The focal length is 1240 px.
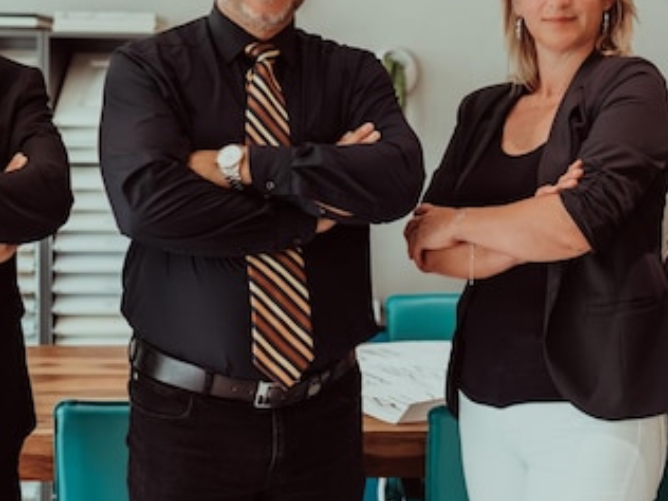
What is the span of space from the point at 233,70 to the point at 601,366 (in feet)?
2.63

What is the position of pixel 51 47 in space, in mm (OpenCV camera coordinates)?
(-979, -705, 4373)

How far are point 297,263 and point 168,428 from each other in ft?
1.13

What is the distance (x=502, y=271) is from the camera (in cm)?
215

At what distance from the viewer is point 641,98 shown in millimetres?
2117

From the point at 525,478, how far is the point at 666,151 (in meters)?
0.62

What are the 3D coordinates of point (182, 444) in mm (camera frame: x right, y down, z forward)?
(-247, 318, 2043)

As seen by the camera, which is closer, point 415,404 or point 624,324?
point 624,324

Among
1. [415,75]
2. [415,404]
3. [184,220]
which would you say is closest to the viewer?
[184,220]

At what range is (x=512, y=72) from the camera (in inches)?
93.2

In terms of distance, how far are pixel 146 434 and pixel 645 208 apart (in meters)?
0.93

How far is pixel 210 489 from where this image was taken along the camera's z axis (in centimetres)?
205

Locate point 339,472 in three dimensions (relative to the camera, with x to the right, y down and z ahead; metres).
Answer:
(0.01, 0.38, 2.13)

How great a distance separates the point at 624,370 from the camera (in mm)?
2031

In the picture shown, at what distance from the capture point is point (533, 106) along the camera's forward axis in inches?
90.8

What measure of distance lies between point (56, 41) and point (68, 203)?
241 centimetres

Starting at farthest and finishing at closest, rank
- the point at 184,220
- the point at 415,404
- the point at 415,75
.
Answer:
1. the point at 415,75
2. the point at 415,404
3. the point at 184,220

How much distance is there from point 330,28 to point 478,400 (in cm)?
276

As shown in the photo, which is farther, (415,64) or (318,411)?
(415,64)

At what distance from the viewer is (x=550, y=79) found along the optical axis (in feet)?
7.50

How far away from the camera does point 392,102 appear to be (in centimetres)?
222

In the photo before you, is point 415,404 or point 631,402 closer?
point 631,402

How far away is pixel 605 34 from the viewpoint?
225 cm
